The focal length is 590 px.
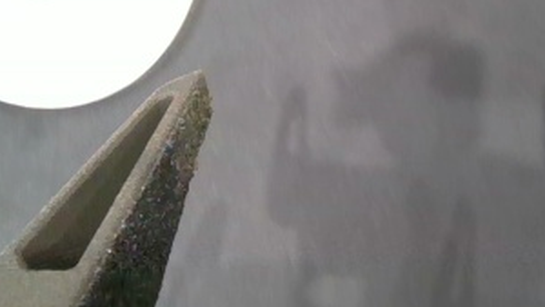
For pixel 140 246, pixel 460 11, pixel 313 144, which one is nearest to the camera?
pixel 140 246

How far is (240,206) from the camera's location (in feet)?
0.868

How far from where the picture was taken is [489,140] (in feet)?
0.764

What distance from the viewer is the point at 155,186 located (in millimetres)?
103

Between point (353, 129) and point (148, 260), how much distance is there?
158 millimetres

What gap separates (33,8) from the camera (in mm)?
266

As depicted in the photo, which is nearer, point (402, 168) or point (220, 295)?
point (402, 168)

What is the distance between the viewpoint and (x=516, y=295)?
239mm

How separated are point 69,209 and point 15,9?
200mm

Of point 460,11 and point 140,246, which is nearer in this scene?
point 140,246

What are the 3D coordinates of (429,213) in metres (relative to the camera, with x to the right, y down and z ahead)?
(0.066, 0.025, 0.244)

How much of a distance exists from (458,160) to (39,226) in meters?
0.181

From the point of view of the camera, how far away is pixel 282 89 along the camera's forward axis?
0.252m

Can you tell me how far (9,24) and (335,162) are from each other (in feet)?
0.488

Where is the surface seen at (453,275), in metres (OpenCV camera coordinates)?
(0.077, 0.052, 0.245)

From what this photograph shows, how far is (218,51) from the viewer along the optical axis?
0.841 feet

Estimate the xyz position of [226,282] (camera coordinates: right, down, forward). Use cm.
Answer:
(-1.9, 5.6, 27.1)

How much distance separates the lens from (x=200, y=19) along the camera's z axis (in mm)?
256

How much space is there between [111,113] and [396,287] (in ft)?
0.476

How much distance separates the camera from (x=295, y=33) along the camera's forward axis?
0.810 ft

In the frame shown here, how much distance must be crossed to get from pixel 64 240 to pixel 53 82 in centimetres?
19.2

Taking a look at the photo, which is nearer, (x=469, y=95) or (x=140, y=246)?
(x=140, y=246)

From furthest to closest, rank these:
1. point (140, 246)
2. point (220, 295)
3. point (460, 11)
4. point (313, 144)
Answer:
point (220, 295)
point (313, 144)
point (460, 11)
point (140, 246)
